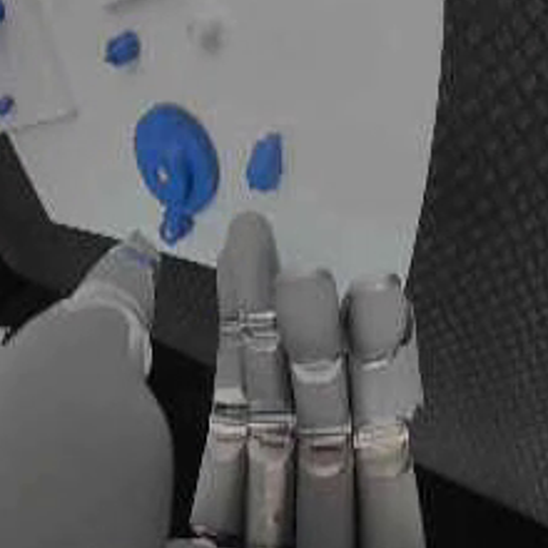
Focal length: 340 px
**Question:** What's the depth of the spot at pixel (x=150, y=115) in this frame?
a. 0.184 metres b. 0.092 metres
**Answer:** a

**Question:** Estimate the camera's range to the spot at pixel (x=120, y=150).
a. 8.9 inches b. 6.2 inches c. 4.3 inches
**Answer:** a

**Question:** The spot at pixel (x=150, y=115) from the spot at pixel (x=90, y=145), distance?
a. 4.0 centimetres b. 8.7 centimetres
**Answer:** b

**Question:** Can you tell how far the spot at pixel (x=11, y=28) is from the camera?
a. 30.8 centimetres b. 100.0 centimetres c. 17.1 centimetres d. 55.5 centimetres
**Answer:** c

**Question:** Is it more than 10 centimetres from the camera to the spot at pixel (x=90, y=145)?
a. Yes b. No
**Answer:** a

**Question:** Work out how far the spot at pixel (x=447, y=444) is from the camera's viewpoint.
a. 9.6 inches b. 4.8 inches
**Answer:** a

